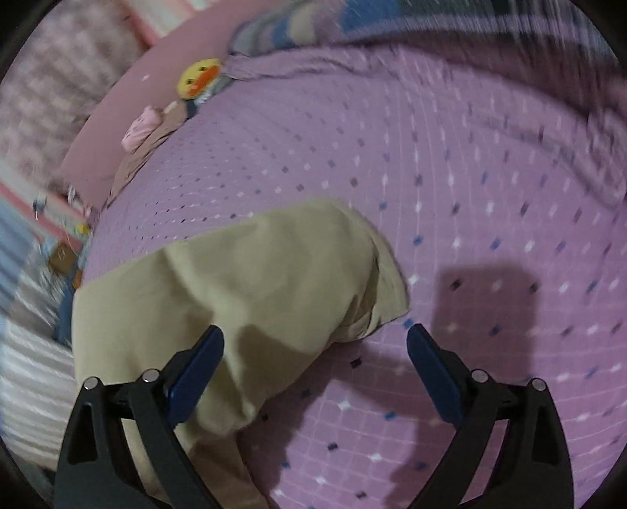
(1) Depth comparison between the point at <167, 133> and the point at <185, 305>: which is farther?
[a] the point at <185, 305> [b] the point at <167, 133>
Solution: [b]
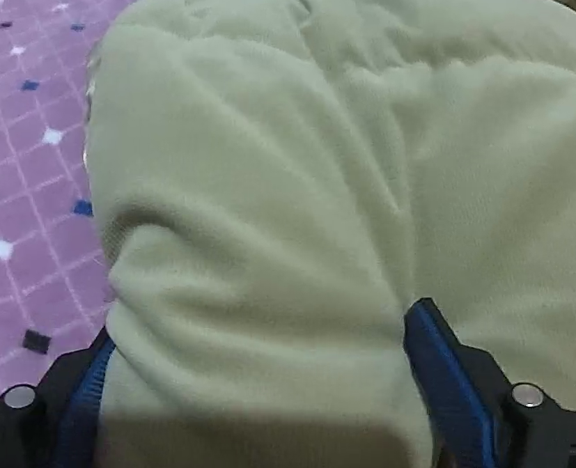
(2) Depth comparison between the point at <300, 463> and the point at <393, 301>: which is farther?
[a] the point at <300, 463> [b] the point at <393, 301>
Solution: [b]
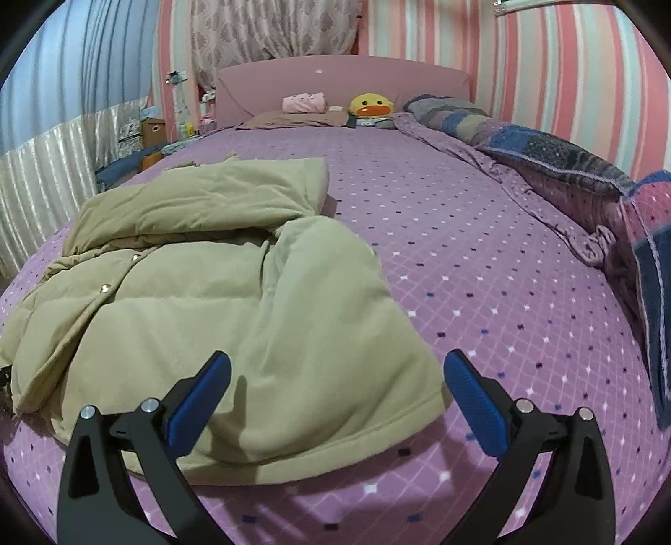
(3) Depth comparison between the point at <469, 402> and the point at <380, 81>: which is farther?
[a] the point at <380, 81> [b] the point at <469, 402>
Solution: [a]
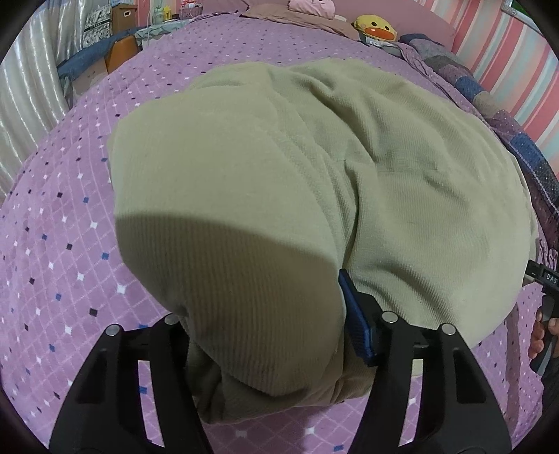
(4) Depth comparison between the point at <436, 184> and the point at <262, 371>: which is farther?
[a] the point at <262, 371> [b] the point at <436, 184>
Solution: [b]
